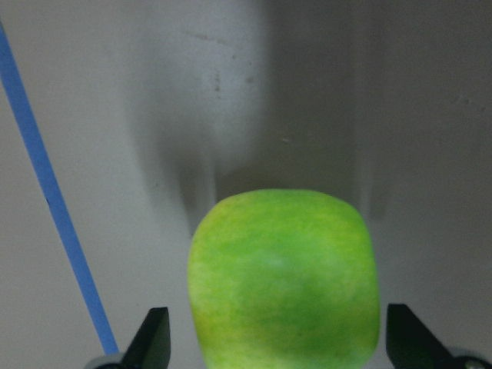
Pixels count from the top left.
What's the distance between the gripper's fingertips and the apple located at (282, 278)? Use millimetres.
58 millimetres
